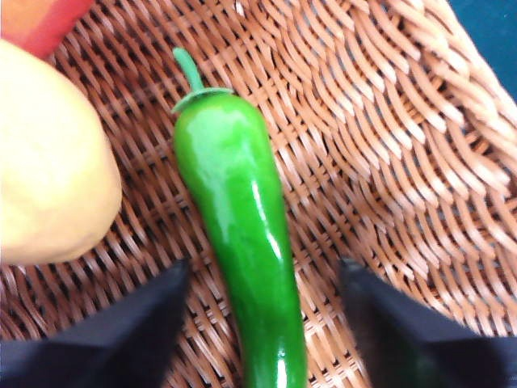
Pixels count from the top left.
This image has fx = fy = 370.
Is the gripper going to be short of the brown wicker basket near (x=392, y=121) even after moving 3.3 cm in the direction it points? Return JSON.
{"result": false}
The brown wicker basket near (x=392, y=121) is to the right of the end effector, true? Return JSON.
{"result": true}
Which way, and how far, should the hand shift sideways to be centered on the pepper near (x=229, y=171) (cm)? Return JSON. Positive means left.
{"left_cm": 1.2}
